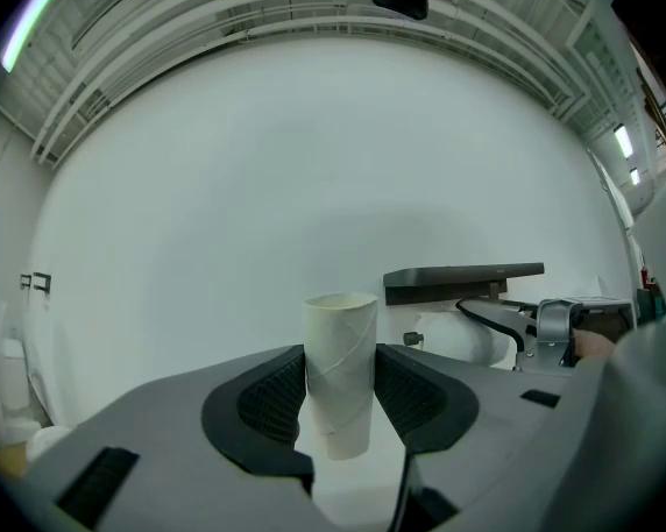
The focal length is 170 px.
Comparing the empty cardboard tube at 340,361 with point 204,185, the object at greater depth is point 204,185.
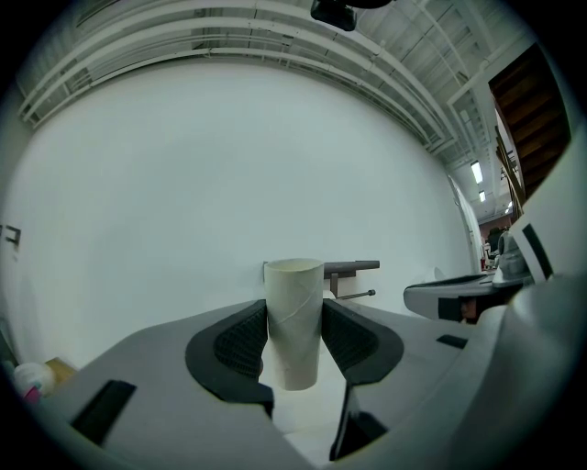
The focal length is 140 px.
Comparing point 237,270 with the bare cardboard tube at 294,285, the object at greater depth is point 237,270.
